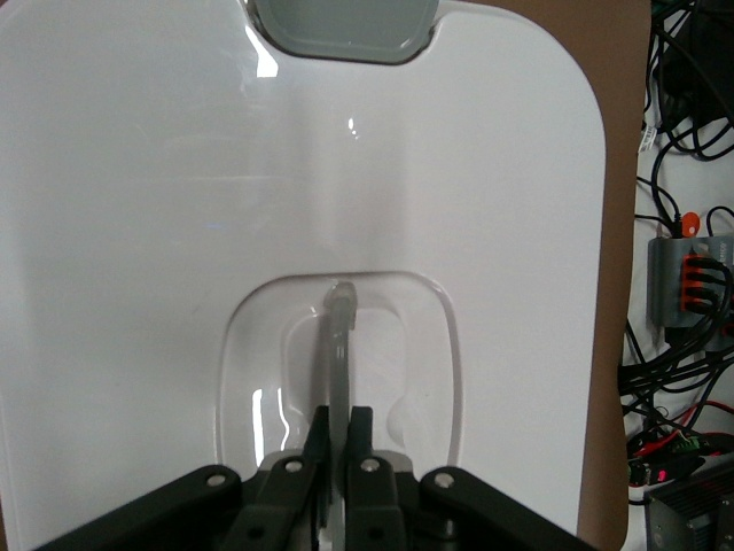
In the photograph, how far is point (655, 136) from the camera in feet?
1.440

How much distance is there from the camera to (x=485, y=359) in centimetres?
18.9

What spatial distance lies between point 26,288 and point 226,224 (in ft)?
0.222

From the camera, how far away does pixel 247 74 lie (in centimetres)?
15.1

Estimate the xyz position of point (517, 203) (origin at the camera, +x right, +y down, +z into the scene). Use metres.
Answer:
(0.060, -0.031, 0.181)

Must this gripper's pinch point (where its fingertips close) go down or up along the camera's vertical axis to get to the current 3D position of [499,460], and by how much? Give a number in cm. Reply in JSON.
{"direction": "down", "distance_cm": 1.9}

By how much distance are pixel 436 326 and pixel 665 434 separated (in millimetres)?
457

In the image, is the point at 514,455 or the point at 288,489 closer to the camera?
the point at 288,489

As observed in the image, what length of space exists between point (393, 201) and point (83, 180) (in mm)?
106

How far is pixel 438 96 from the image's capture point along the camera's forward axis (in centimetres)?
16.6

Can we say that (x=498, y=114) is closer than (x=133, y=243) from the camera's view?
No

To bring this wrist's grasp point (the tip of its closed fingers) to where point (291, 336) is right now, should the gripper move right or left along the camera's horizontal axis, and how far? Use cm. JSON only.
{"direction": "left", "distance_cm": 2.0}

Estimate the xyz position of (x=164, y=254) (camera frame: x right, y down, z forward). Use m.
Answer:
(-0.072, -0.009, 0.155)

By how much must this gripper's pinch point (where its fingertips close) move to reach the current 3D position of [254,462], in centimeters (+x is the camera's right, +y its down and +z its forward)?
(-3.6, 1.0, 1.1)

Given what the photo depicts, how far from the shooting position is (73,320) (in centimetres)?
15.1

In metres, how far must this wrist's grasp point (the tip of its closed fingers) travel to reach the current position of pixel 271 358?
0.043

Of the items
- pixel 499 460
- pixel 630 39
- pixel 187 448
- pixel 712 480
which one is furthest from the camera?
pixel 712 480

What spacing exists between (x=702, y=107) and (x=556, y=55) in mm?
386

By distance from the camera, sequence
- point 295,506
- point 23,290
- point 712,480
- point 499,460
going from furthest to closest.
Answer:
point 712,480
point 499,460
point 23,290
point 295,506

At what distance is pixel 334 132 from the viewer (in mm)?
160

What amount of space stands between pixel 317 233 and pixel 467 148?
6.7 cm

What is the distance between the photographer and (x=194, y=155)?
0.496 ft

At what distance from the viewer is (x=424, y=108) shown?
0.165 m

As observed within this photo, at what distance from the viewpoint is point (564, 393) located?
0.202 meters

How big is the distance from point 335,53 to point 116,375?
0.451 ft

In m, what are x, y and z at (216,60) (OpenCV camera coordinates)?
(-0.052, -0.074, 0.148)

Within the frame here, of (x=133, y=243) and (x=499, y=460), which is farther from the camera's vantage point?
(x=499, y=460)
